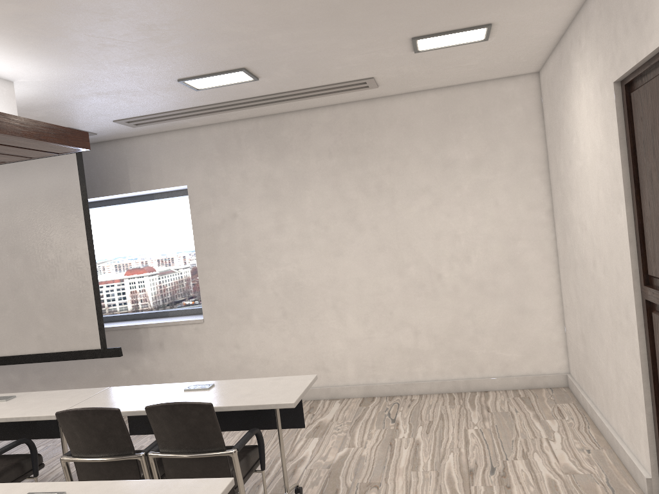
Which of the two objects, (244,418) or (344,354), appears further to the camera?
(344,354)

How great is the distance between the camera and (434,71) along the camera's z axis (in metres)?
4.77

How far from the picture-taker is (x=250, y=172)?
585cm

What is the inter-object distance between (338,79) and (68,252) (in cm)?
313

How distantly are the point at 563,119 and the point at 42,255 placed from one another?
4.94 m

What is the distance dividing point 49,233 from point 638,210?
511cm

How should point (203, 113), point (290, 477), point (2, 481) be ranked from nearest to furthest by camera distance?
point (2, 481)
point (290, 477)
point (203, 113)

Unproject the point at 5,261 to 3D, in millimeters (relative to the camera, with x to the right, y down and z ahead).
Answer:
(-3264, 143, 5749)

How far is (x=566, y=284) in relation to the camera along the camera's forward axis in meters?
5.03

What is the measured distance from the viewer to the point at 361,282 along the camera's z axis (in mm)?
5680

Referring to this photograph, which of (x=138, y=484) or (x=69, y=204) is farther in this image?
(x=69, y=204)

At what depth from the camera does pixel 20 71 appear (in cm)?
360

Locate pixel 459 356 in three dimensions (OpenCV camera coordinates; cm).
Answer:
(126, 105, 553)

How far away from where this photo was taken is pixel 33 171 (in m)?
5.63

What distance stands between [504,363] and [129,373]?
3955 mm

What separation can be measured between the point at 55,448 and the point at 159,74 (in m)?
3.55

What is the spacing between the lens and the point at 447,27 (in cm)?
371

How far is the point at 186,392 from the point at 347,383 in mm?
2418

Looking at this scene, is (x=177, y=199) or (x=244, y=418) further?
(x=177, y=199)

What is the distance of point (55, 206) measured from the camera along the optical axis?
5.60m

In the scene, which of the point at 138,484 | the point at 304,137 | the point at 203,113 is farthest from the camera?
the point at 304,137

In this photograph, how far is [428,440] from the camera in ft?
14.5

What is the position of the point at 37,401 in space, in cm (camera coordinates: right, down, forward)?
(-199, 104, 387)
